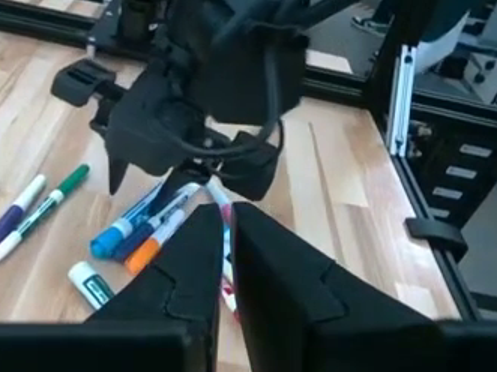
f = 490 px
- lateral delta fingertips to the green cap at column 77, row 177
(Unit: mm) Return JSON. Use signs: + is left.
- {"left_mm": 113}
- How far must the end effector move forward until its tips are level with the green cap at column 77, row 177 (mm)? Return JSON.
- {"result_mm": 323}
